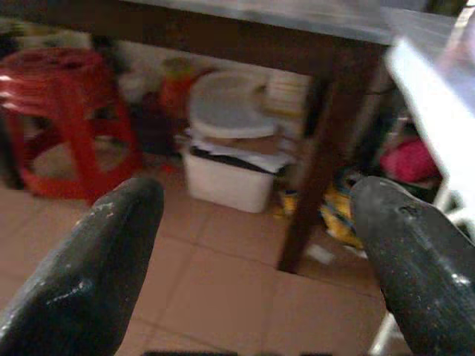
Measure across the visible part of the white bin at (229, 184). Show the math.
Physical size ≈ 28.8 cm
Endpoints: (186, 172), (267, 196)
Size in pixels = √((267 - 186)² + (196 - 172)²) = 84 px
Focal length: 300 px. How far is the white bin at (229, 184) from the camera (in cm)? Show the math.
Distance = focal length · physical size / size in pixels = 300 · 28.8 / 84 = 102.9 cm
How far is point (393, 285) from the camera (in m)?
0.075
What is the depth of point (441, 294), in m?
0.061
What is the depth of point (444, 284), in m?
0.060
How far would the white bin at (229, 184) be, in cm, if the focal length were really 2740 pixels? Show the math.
Distance = focal length · physical size / size in pixels = 2740 · 28.8 / 84 = 939.4 cm
